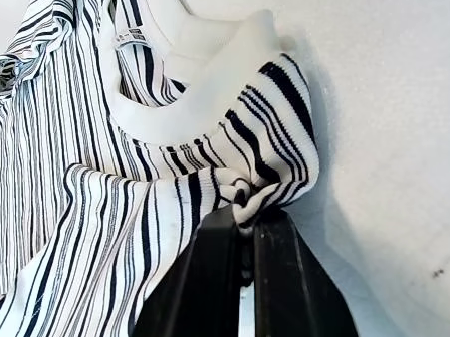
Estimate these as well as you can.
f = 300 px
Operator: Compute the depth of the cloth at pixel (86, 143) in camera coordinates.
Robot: around 0.189m
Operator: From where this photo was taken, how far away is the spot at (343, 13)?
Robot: around 0.097m
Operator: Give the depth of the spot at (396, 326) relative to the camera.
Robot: around 0.069m
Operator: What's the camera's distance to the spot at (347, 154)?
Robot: around 0.086m
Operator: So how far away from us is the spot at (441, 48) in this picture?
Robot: around 0.076m
